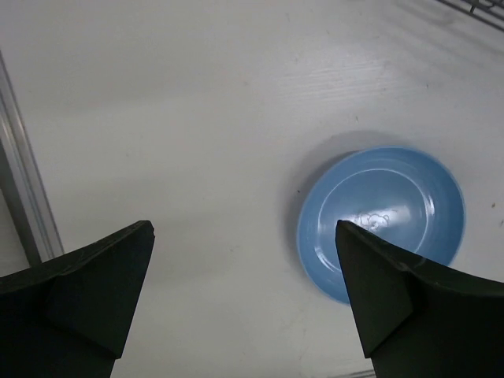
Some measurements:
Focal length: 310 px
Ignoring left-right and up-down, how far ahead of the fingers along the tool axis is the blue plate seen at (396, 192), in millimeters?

147

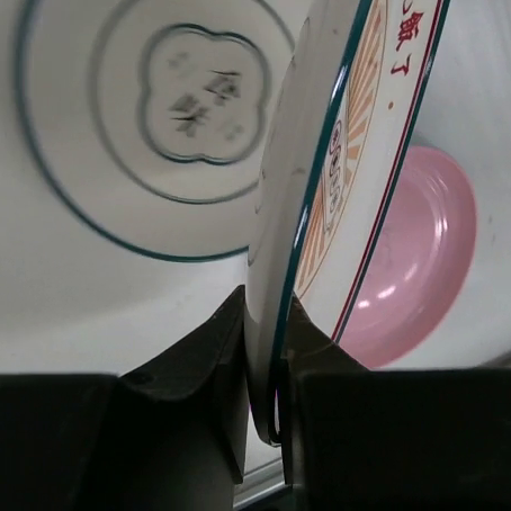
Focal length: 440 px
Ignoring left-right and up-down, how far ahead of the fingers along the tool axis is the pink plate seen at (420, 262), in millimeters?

167

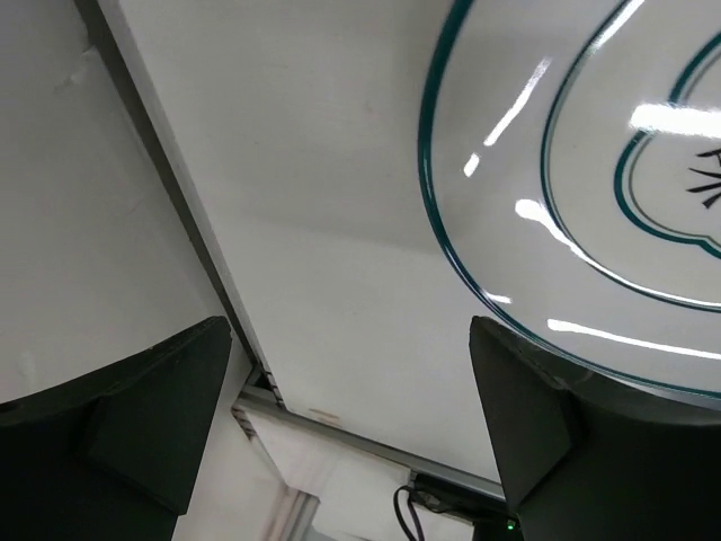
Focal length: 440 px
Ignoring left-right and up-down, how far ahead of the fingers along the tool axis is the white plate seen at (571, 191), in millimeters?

40

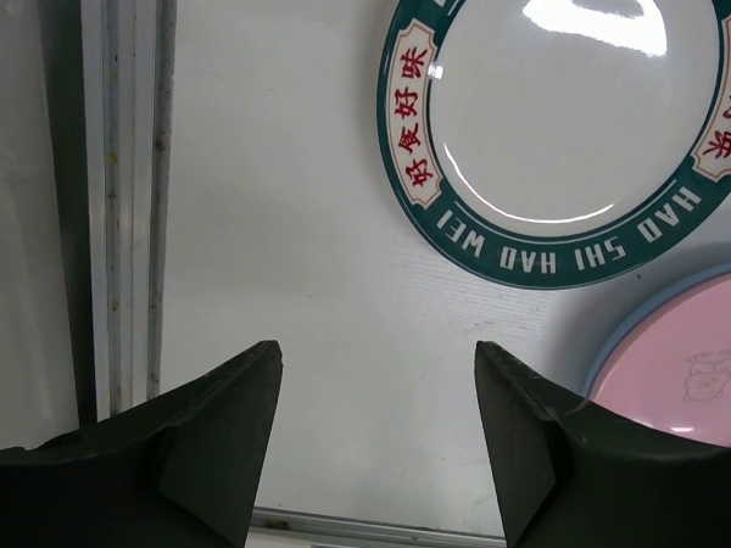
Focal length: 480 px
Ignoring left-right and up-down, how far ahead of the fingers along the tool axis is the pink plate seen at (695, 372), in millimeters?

84

